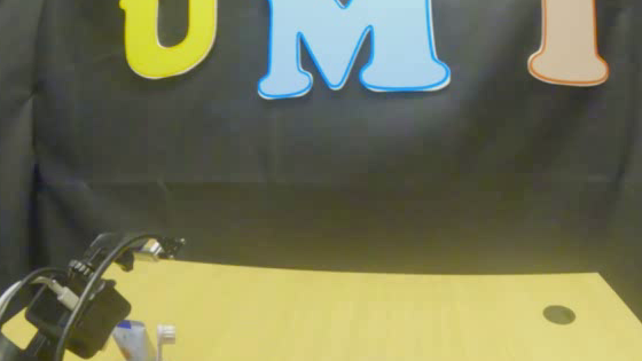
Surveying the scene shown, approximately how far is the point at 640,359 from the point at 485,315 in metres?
0.255

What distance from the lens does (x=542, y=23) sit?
466 millimetres

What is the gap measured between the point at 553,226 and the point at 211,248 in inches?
28.11

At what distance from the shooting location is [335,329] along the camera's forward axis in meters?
0.493

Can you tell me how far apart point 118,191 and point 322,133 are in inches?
22.29

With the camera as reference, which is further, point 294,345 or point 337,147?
point 337,147

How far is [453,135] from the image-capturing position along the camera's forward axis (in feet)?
1.884

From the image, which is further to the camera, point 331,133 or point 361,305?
point 331,133

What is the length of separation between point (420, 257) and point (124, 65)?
86.8 cm

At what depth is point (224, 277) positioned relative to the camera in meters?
0.678

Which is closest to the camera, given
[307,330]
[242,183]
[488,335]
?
[488,335]

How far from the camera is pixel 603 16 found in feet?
1.404

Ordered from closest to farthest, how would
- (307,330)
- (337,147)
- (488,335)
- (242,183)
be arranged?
(488,335), (307,330), (337,147), (242,183)

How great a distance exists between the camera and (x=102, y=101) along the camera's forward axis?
828 millimetres

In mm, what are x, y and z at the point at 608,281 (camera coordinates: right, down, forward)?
(545, 205, 520)

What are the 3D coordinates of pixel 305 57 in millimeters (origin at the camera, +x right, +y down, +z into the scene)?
(-37, -264, 664)

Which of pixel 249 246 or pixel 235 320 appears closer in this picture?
pixel 235 320

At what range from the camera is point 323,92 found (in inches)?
25.96

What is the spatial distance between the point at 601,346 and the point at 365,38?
2.204 feet

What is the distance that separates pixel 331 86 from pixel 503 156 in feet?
1.087

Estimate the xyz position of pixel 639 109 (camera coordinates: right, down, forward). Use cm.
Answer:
(52.1, -16.5, 44.1)

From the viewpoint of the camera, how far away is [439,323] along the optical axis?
18.61 inches

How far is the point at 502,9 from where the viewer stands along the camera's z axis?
491 mm
